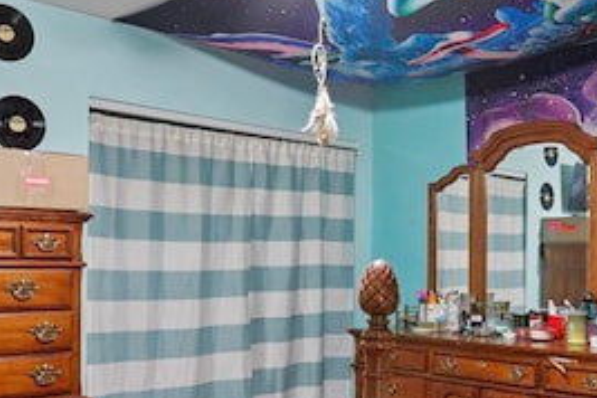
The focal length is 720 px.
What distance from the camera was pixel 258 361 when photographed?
13.9 feet

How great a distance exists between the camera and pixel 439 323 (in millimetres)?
4060

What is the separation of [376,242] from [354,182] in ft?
1.41

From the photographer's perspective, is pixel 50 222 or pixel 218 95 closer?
pixel 50 222

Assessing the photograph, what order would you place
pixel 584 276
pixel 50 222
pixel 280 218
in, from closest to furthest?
pixel 50 222 → pixel 584 276 → pixel 280 218

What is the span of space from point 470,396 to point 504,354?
1.02ft

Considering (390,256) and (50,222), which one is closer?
(50,222)

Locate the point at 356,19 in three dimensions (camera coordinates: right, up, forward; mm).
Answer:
(269, 785, 3269)

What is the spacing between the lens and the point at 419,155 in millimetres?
4586

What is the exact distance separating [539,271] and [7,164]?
8.62ft

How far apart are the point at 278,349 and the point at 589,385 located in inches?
74.5

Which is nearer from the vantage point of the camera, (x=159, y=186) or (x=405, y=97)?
(x=159, y=186)

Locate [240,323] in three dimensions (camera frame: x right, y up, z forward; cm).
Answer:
(-32, -71, 410)

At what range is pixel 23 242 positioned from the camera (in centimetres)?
293

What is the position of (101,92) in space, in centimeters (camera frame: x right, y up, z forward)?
(-94, 51, 373)

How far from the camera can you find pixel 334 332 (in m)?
4.60

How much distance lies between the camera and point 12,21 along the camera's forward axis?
11.4 ft

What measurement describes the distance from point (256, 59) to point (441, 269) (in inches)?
64.8

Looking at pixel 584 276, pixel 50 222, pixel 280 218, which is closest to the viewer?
pixel 50 222

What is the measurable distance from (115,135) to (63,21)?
0.57 metres

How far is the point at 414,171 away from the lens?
181 inches

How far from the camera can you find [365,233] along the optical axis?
15.9 feet

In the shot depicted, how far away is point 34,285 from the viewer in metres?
2.94
